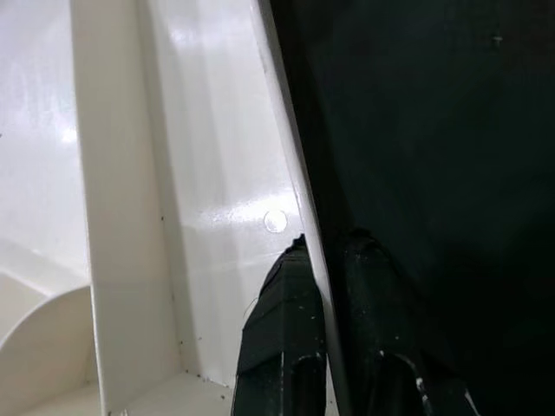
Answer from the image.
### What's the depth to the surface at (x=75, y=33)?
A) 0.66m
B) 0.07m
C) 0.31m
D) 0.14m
D) 0.14m

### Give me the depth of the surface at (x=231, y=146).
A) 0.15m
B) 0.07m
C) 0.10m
A) 0.15m

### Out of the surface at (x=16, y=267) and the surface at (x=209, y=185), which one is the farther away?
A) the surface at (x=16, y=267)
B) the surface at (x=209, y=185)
A) the surface at (x=16, y=267)

